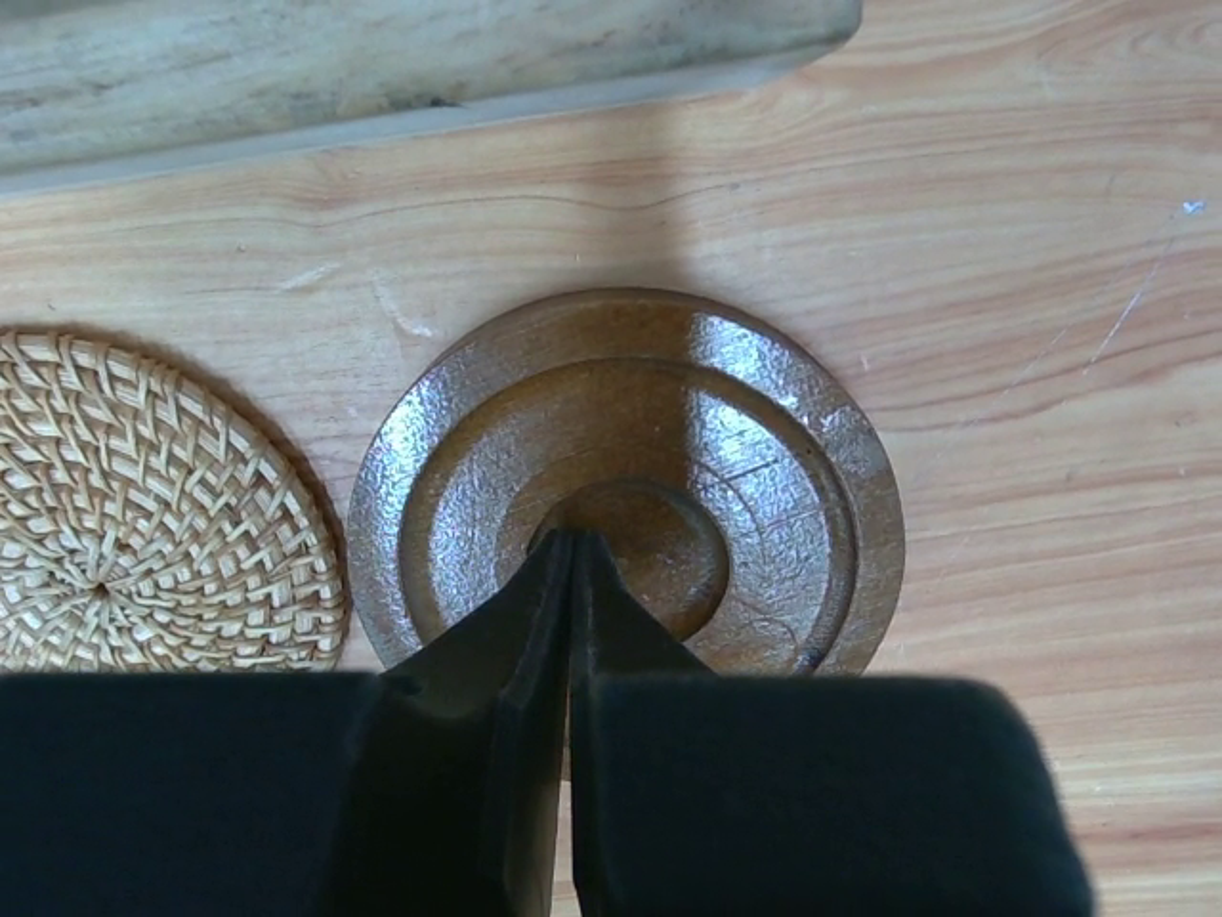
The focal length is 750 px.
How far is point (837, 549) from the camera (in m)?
0.147
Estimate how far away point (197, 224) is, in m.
0.133
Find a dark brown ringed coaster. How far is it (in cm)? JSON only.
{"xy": [652, 419], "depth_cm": 14.0}
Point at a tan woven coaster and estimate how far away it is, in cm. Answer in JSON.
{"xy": [167, 545], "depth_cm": 15.1}
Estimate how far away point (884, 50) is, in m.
0.121
